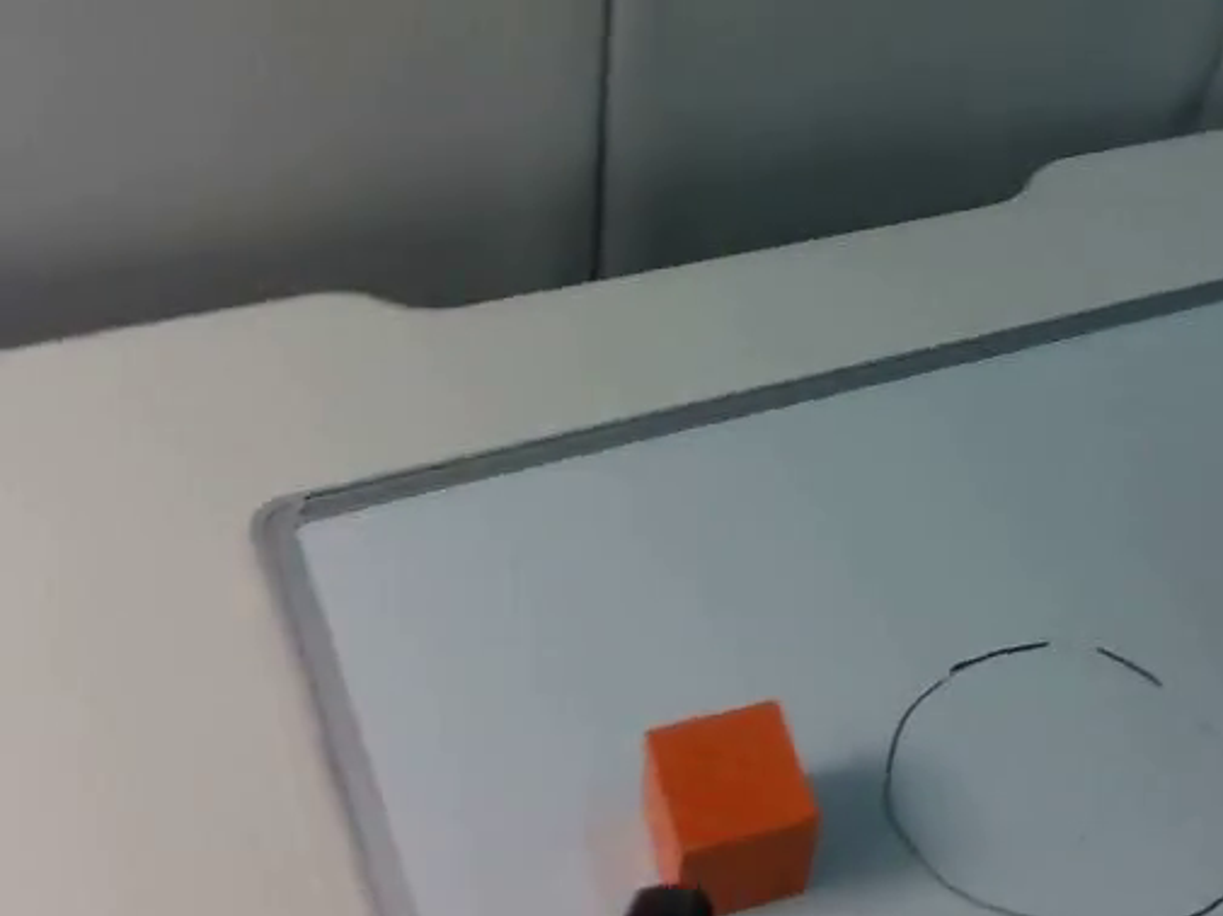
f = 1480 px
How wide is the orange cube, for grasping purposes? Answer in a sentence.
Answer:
The orange cube is approximately 56 millimeters in width.
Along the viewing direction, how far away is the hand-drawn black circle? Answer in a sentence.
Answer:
From the lens, the hand-drawn black circle is about 554 millimeters away.
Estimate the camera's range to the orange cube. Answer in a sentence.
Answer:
From where the picture was taken, the orange cube is about 483 millimeters away.
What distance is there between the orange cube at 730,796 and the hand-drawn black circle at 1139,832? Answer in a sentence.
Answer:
The 3D distance between the orange cube at 730,796 and the hand-drawn black circle at 1139,832 comes to 167 millimeters.
